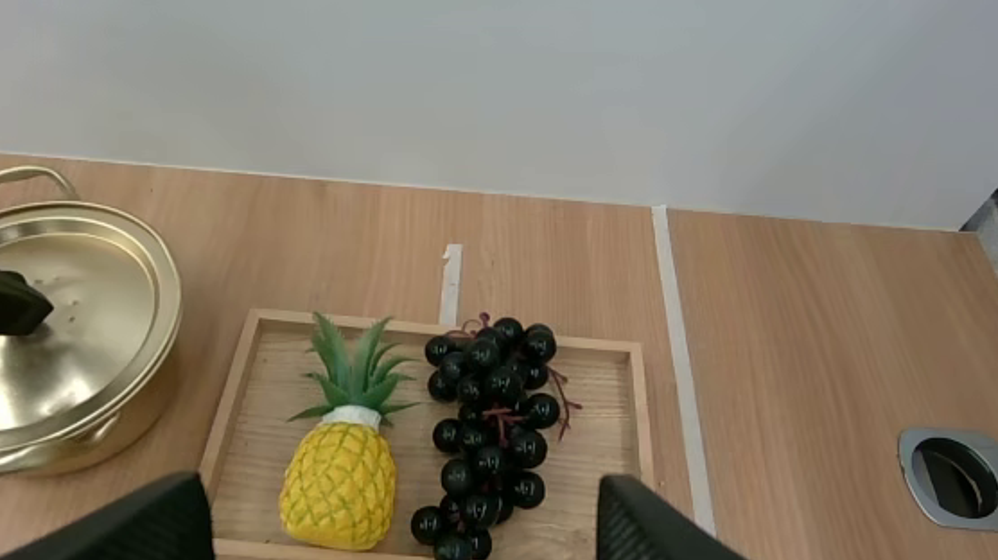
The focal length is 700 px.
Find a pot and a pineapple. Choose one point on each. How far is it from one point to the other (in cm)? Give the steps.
Pot: at (52, 399), depth ~ 36.1 cm
Pineapple: at (336, 501), depth ~ 34.6 cm
Difference across the image ~ 15.9 cm
Depth difference = 36.1 - 34.6 = 1.5 cm
Total distance = sqrt(difference across the image**2 + depth difference**2) = sqrt(15.9**2 + 1.5**2) = 16.0 cm
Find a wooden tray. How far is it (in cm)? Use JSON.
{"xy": [542, 550], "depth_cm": 39.4}
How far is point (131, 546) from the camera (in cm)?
9.2
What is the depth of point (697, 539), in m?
0.09
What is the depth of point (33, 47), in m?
0.47
